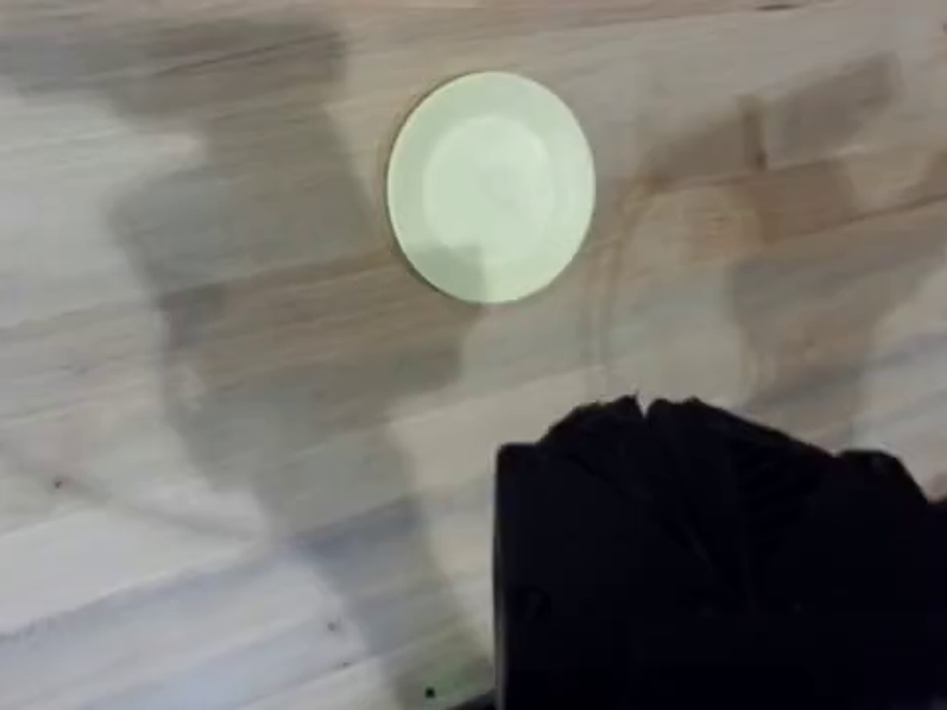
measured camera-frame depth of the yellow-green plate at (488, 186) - 15 inches
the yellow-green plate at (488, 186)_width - 4 inches
